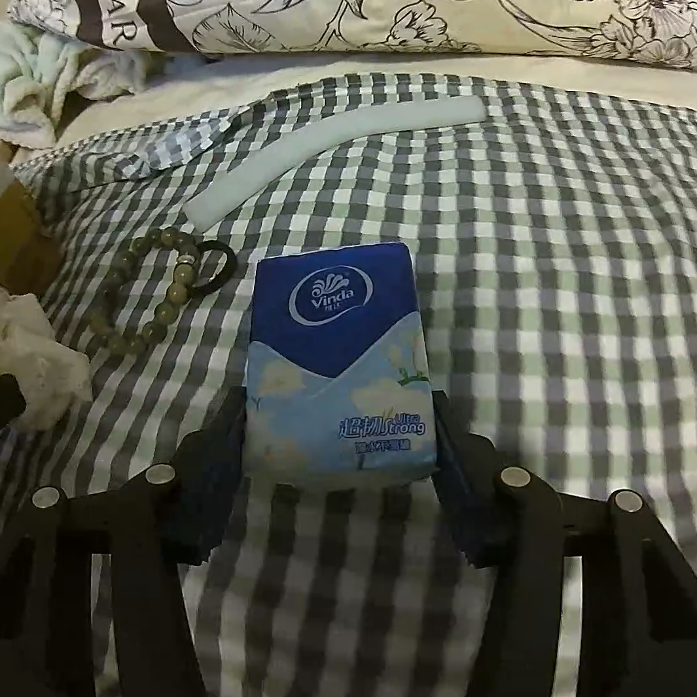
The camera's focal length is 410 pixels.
With one ping from a sonar on the camera, would it pick up the echo off the white strip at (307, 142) before the one off the blue tissue pack?
[A] yes
[B] no
B
Using a camera frame where z increases straight out from the lens, is the z value of the white strip larger than that of the blue tissue pack?
[A] no
[B] yes
B
If a gradient fades the image to black at its bottom edge, which of the blue tissue pack or the white strip would be dimmed more?
[A] the white strip
[B] the blue tissue pack
B
Measuring in pixels up from the bottom edge of the photo, is the blue tissue pack at a lesser height than the white strip?
[A] no
[B] yes
B
